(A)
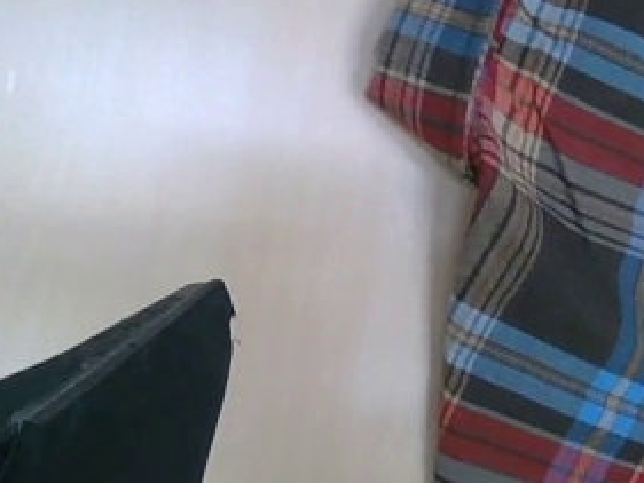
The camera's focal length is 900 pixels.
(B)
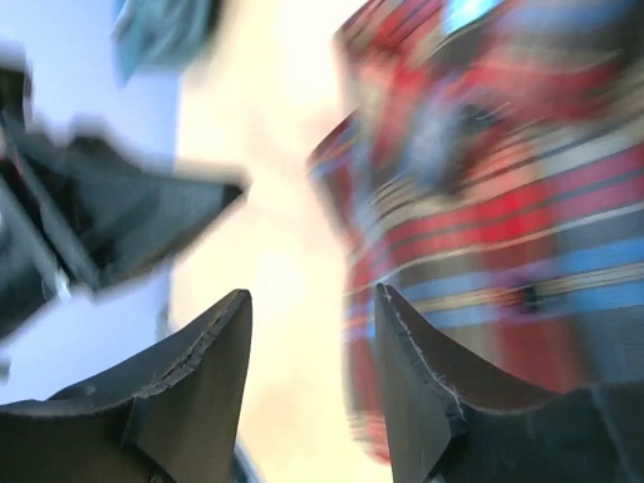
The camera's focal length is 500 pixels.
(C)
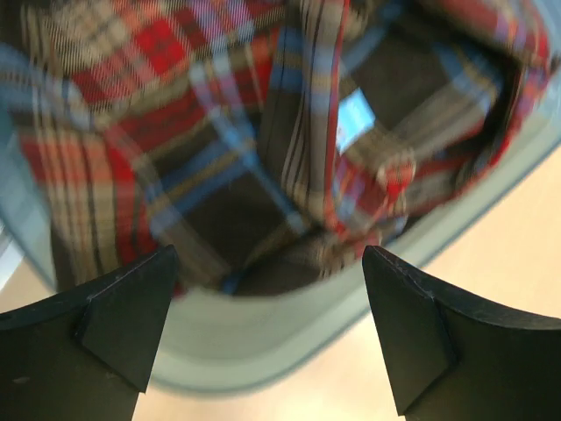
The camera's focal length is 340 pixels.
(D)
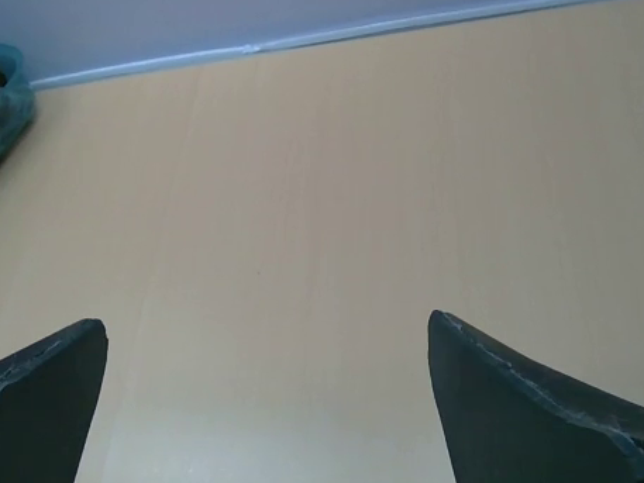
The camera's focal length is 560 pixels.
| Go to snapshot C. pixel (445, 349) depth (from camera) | 8cm |
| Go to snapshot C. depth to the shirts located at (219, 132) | 17cm |
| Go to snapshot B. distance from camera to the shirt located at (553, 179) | 17cm |
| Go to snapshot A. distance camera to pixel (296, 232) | 29cm |
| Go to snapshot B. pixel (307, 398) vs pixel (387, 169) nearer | pixel (387, 169) |
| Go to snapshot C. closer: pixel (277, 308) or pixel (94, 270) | pixel (94, 270) |
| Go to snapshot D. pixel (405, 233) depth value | 59cm |
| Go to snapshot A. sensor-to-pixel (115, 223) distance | 29cm |
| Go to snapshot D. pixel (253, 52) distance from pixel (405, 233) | 39cm |
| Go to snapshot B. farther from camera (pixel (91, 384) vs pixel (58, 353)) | pixel (58, 353) |
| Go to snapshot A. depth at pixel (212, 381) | 15cm |
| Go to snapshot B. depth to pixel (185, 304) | 74cm |
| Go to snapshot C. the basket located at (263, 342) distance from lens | 19cm |
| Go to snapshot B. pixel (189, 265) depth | 72cm |
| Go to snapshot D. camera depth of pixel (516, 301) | 52cm |
